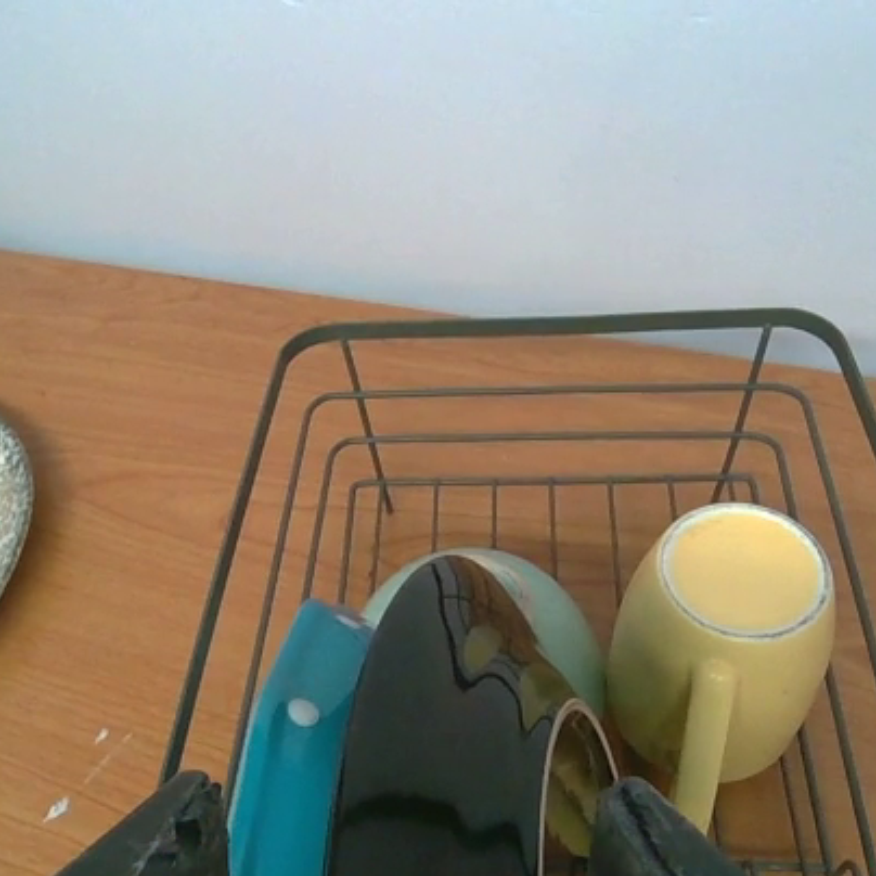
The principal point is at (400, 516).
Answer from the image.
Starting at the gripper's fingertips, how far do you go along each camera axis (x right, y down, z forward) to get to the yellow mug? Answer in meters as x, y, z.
(0.107, 0.001, 0.185)
